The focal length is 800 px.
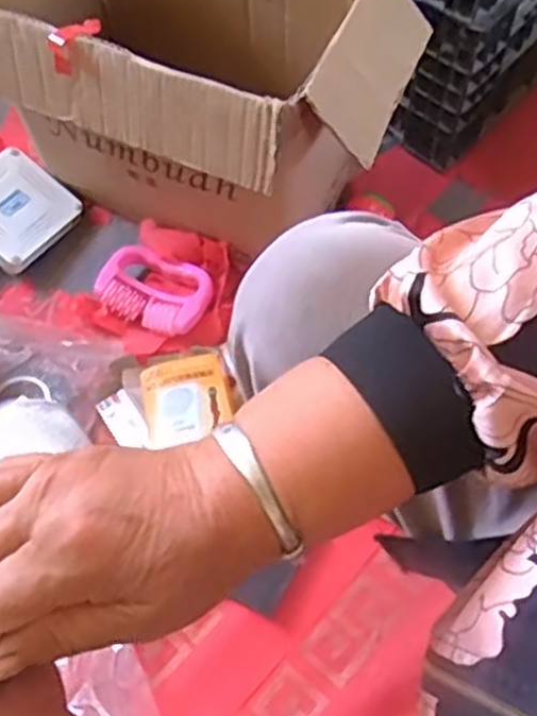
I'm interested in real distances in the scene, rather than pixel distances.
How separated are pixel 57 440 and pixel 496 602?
0.666 feet

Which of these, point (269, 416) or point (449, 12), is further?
point (449, 12)

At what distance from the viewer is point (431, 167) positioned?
40.83 inches

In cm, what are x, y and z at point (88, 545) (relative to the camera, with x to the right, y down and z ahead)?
(-6.1, 6.3, 27.1)

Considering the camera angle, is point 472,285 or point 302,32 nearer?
point 472,285

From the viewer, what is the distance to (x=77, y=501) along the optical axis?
0.919 feet

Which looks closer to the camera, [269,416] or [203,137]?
[269,416]

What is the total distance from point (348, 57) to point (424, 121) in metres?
0.296

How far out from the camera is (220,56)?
95.3 centimetres

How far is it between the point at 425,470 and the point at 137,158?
2.045 feet

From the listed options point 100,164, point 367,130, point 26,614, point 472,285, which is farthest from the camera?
point 100,164

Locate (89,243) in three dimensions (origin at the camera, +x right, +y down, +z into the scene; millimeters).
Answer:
(-229, -147, 1009)

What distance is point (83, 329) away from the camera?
935 millimetres

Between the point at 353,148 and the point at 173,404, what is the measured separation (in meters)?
0.317

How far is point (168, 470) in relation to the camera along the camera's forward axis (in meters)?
0.304

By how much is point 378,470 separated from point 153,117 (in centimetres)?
52.6

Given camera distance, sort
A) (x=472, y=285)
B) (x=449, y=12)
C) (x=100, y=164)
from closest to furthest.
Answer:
(x=472, y=285) → (x=449, y=12) → (x=100, y=164)

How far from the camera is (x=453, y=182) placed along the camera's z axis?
1024mm

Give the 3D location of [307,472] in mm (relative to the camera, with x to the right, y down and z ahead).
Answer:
(15, 43, 305)

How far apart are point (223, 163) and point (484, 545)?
43.9 centimetres

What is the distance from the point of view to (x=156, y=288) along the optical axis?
0.965 m

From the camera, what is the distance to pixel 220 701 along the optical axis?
2.523ft

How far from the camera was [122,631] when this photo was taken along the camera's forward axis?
0.287m
